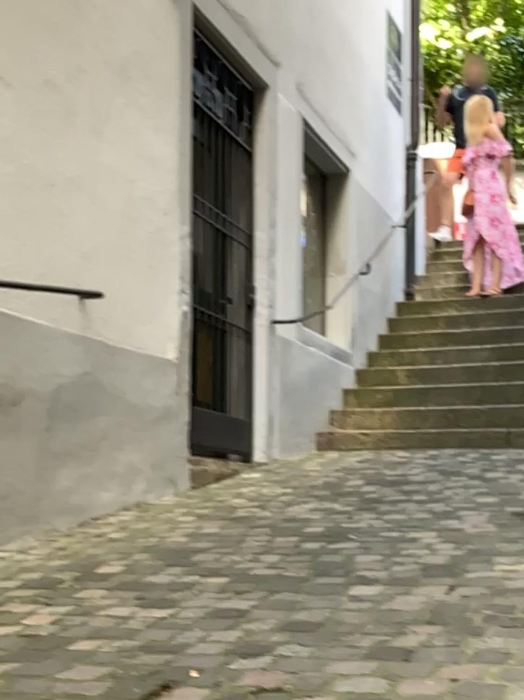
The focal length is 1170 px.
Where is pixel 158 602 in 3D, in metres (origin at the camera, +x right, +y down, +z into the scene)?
(-0.26, 0.63, 2.88)

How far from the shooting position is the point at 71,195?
4470 millimetres

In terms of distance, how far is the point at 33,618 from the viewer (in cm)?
276

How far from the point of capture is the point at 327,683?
6.77 ft

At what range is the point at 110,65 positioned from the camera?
15.7 feet

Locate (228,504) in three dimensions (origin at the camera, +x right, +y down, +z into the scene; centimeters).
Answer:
(-13, 61, 462)

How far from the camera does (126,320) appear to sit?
4.81 m

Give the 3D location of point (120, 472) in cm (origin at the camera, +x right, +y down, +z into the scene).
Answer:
(-57, 49, 473)

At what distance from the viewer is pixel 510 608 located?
258 cm

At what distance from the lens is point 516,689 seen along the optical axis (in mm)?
1939

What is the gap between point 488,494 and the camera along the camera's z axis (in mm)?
4532

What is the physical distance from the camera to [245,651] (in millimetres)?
2339
